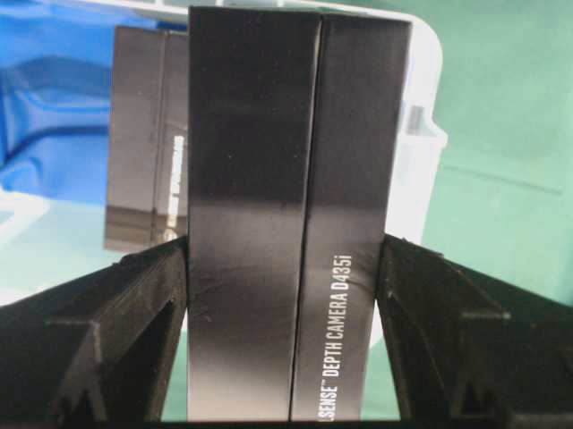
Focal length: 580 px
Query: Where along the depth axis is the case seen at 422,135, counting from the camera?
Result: about 30.7 cm
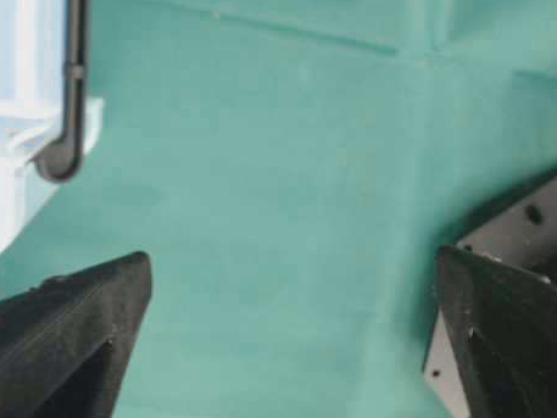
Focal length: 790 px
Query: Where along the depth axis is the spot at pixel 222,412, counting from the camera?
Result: about 47.9 cm
